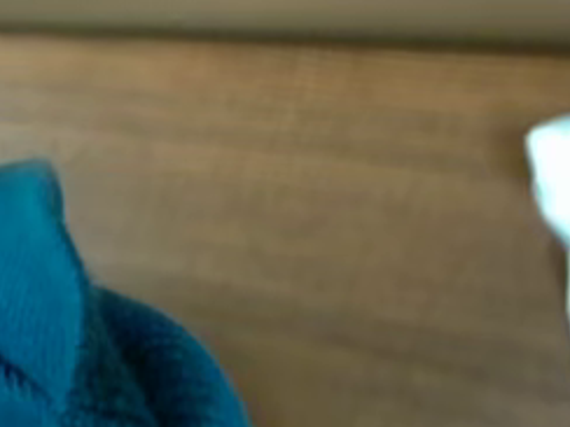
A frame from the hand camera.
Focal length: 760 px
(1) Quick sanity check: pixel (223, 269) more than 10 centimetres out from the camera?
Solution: Yes.
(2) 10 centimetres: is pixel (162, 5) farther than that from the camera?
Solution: Yes.
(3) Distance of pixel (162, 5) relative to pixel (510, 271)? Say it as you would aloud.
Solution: Sixteen centimetres.
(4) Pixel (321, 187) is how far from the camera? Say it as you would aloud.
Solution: Twenty-nine centimetres.
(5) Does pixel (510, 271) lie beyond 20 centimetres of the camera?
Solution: Yes.
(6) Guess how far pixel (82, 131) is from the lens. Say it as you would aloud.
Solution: Twenty-nine centimetres.
